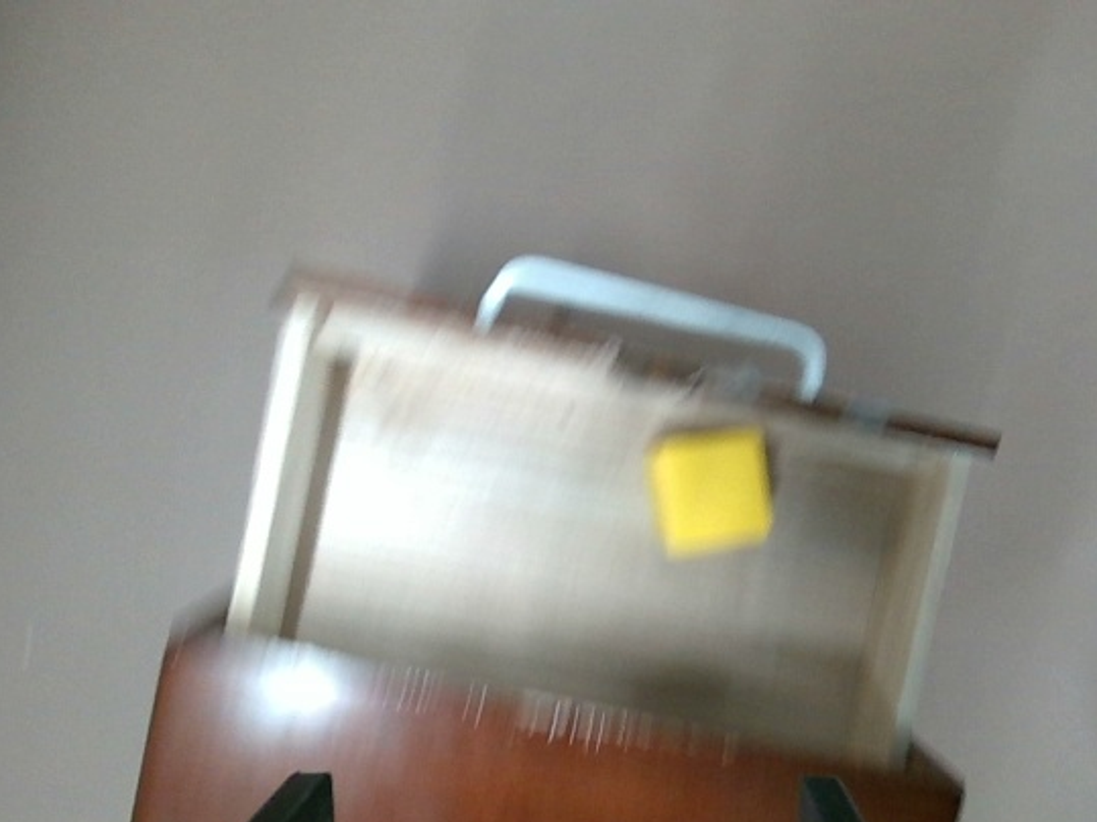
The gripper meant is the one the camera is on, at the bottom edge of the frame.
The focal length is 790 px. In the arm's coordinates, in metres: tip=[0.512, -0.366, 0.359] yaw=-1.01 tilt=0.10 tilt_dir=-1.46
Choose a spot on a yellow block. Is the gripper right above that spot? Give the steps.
Yellow block: at (707, 473)
Spot straight below the gripper: (552, 556)
Offset right in the image ~ 0.077 m
Offset up in the image ~ 0.042 m
Image right, in the arm's axes = (cos(yaw), sin(yaw)) = (cos(-1.01), sin(-1.01)) = (0.532, -0.847)
Image up, in the arm's axes = (-sin(yaw), cos(yaw)) = (0.847, 0.532)
Move = offset right * image right + offset up * image up = 0.077 * (0.532, -0.847) + 0.042 * (0.847, 0.532) = (0.077, -0.043) m
Target = tip + move = (0.512, -0.366) + (0.077, -0.043) = (0.589, -0.409) m
Length of the move = sqrt(0.077**2 + (-0.043)**2) = 0.088 m
Lined up (within 0.02 m)? 0.088 >= 0.02, so no
